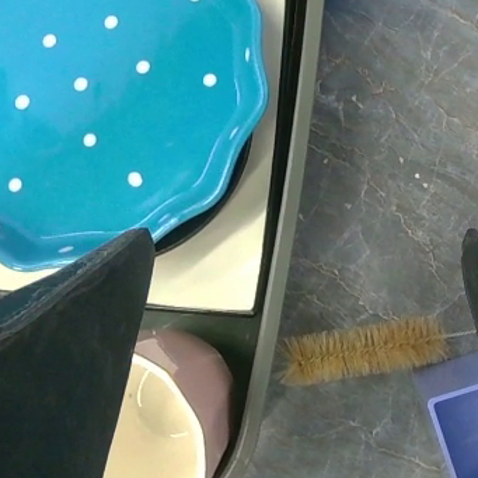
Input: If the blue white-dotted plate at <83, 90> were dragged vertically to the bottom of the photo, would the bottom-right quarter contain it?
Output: no
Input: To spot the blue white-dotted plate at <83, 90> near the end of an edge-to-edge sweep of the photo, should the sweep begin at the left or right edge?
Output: right
